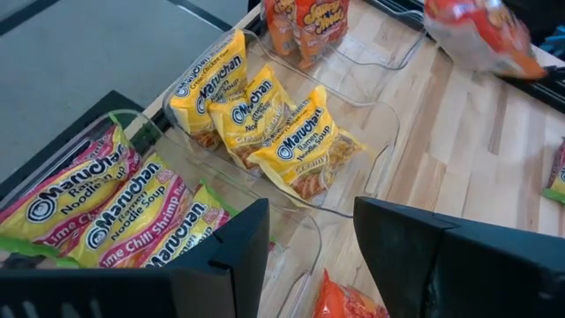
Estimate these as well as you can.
**What's the range from the camera to the spot at pixel x=516, y=157 (inches)?**
approx. 21.1 in

**what is distance of the spot at pixel x=335, y=42 to the camera
In inches, please.**
approx. 21.5 in

**Quick one: depth of the spot at pixel x=388, y=229 (inches)?**
approx. 3.1 in

